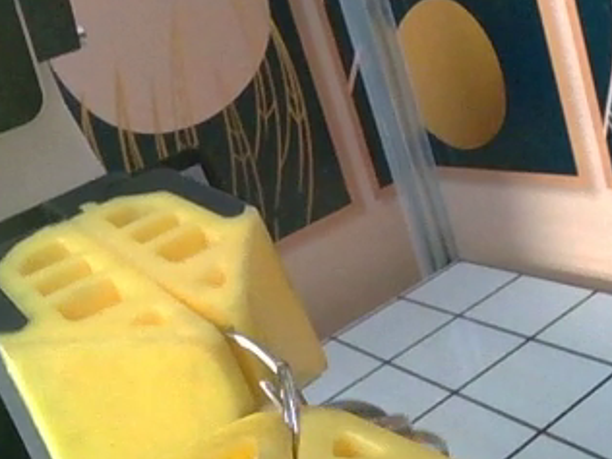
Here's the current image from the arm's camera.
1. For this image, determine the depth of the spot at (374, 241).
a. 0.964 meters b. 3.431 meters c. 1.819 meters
a
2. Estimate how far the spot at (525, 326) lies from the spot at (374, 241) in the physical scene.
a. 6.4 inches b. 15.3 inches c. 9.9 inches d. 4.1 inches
c
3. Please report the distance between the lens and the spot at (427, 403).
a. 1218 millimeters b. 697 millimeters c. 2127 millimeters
b
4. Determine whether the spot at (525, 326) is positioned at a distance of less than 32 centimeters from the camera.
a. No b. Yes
a
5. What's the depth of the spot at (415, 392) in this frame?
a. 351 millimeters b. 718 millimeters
b
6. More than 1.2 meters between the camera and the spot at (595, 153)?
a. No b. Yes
a
